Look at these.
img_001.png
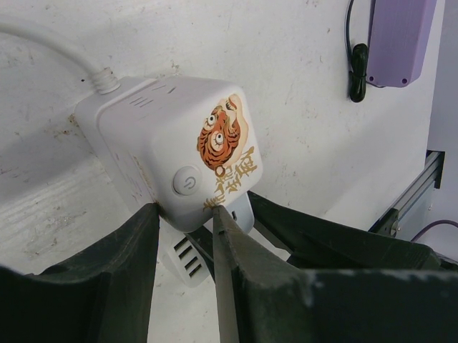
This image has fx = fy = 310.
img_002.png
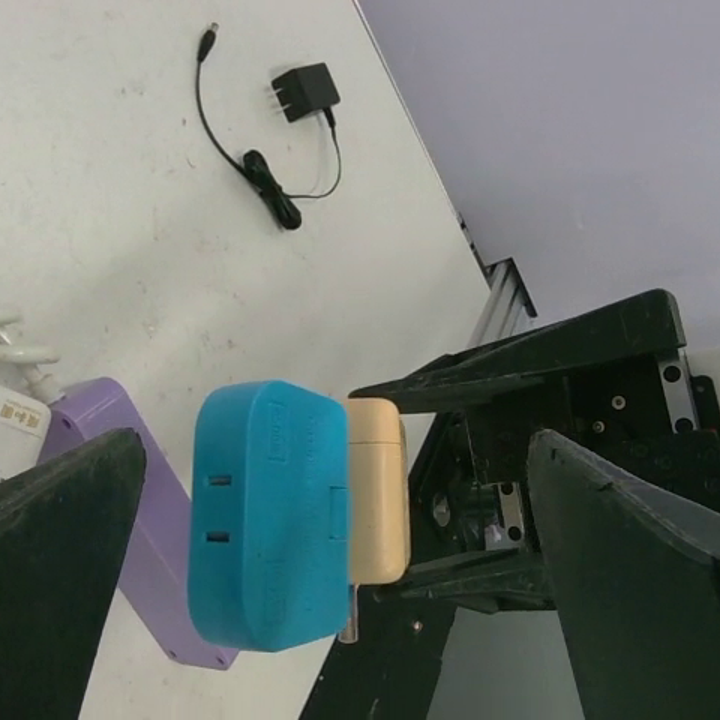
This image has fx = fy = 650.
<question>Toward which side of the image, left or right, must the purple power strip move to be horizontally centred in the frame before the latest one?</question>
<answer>left</answer>
